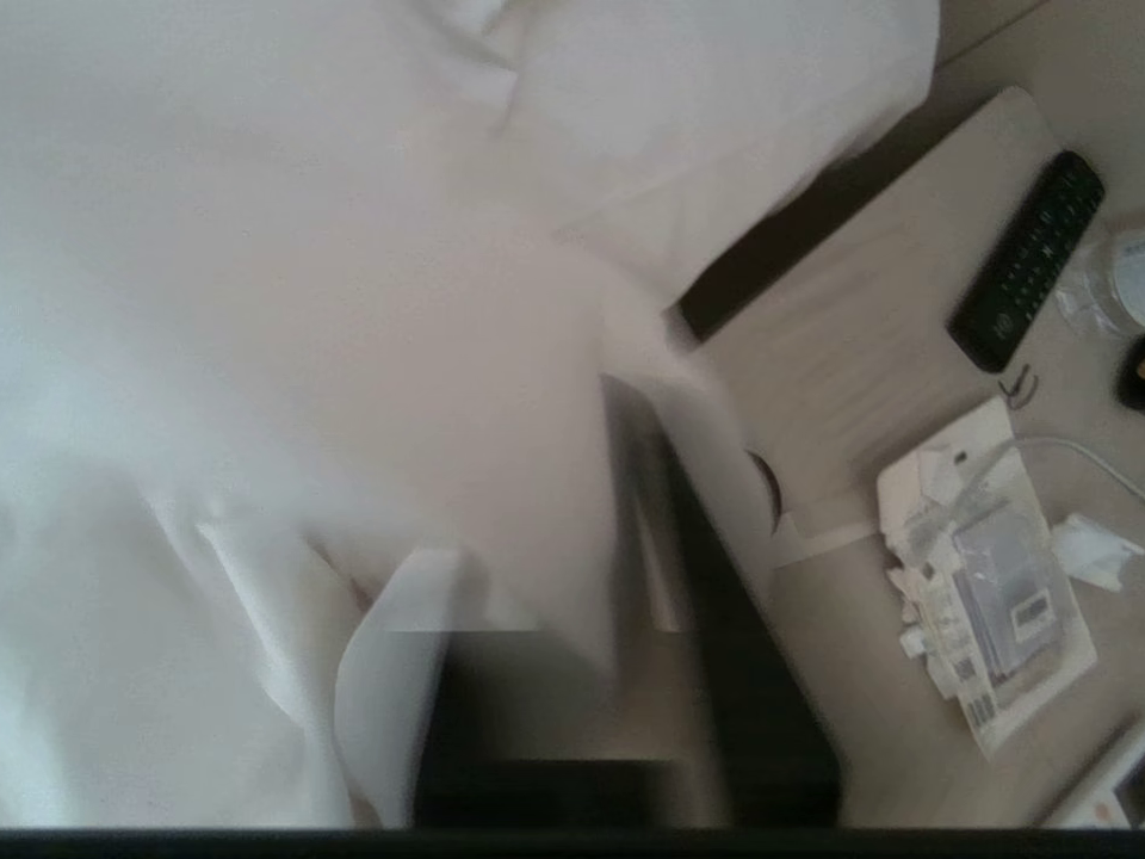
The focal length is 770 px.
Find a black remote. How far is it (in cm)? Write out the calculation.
Location: (1014, 282)
Edge pixels: (999, 243), (1057, 278)
Span in the image = √((1057 - 999)² + (278 - 243)²) = 68 px
Real span ≈ 4.3 cm
Depth = focal length × real span / span in the image = 770 × 4.3 / 68 = 48.7 cm
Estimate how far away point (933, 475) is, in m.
0.428
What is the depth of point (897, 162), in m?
0.488
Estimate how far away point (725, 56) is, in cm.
33.7
